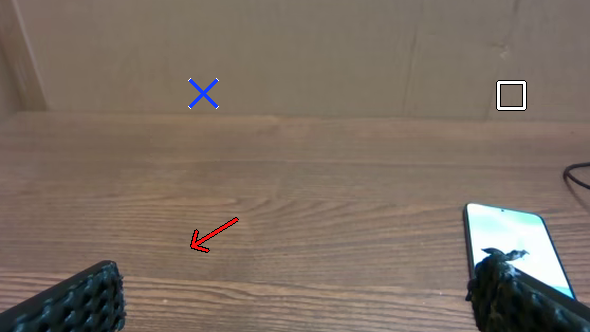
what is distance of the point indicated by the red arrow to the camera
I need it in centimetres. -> 34.1
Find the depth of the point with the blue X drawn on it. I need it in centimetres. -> 61.6
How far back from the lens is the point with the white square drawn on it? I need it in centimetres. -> 58.9
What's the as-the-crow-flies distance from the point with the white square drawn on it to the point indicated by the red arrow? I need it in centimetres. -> 57.0
